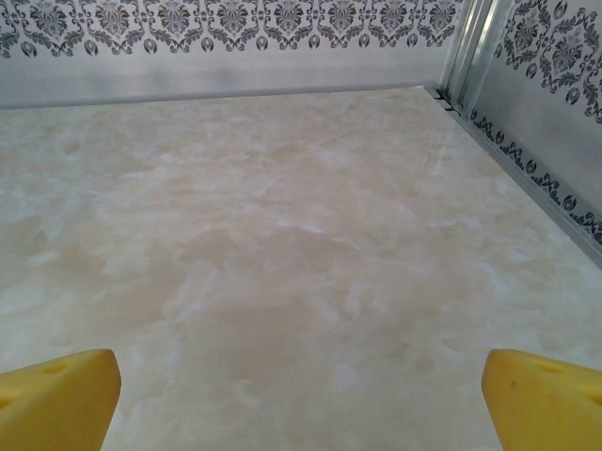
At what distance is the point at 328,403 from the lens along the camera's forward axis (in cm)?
17.6

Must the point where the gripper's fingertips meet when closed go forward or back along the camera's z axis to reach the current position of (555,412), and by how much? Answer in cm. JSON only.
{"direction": "back", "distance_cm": 2.4}

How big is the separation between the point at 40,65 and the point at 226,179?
26.3 cm

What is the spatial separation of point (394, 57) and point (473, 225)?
0.270 metres

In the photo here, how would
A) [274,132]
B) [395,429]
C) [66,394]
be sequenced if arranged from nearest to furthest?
1. [66,394]
2. [395,429]
3. [274,132]

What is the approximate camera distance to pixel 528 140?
39.3cm

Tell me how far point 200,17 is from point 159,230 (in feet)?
0.837

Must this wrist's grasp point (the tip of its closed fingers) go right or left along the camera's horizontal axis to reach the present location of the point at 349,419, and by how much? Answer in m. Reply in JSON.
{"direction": "right", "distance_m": 0.022}

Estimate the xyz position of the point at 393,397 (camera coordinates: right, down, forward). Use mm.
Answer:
(45, 82, 178)

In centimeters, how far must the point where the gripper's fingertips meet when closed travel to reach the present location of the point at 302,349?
10.6

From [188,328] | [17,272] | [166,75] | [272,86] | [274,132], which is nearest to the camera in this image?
[188,328]

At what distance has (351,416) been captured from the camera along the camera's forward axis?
172 millimetres

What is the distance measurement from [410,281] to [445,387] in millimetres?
67

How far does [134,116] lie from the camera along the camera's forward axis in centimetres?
36.7

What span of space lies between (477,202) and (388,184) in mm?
71

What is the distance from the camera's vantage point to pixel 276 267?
0.235 meters

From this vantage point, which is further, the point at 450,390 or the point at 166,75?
the point at 166,75

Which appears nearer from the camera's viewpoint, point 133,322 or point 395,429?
point 395,429

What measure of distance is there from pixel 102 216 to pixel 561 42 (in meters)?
0.426

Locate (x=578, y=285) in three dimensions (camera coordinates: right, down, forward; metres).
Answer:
(0.177, 0.036, 0.234)

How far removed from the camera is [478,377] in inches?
7.38

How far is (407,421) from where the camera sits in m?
0.171

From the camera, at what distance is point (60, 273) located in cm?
22.4

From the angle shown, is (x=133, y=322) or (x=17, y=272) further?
(x=17, y=272)

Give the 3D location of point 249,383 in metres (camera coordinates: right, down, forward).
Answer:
(-0.025, 0.076, 0.181)

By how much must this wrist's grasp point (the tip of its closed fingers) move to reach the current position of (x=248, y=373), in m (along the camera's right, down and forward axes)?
(-0.027, 0.037, 0.091)

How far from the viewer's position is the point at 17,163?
30.4cm
